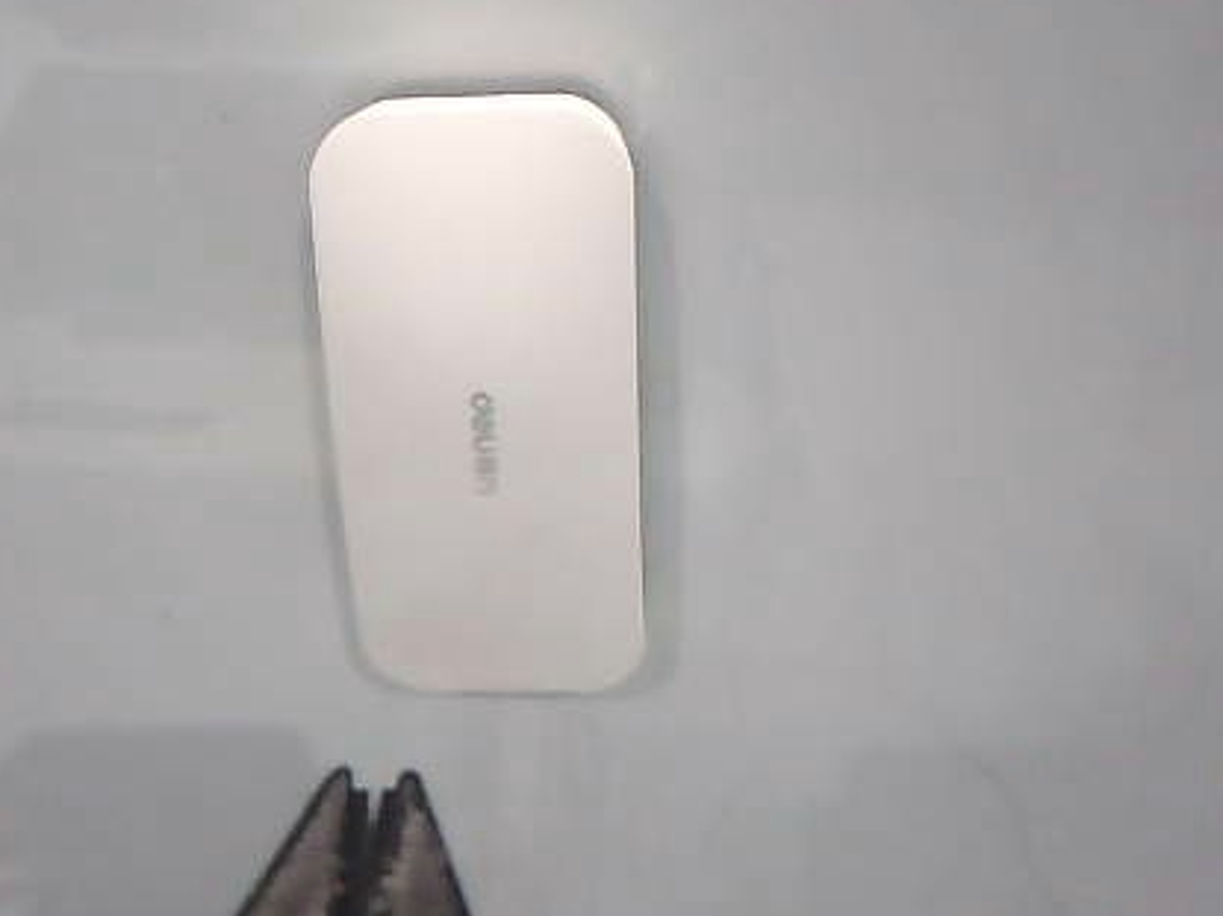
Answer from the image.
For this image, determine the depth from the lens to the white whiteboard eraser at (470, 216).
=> Around 24.9cm.
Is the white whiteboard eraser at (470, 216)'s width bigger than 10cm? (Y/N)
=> N.
